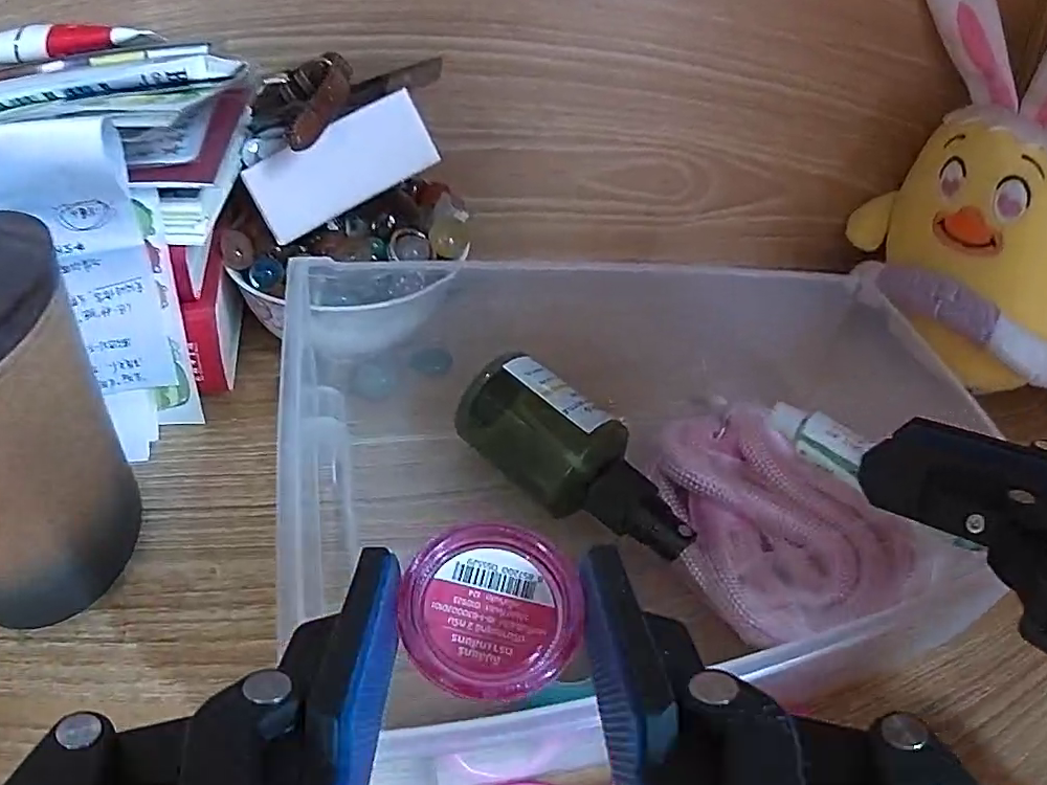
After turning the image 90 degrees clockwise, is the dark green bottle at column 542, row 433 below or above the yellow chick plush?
above

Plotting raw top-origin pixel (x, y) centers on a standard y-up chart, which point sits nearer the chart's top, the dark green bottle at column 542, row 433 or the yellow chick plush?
the dark green bottle

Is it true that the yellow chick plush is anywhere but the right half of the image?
no

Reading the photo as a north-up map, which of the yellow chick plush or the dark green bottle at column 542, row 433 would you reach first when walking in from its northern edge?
the yellow chick plush

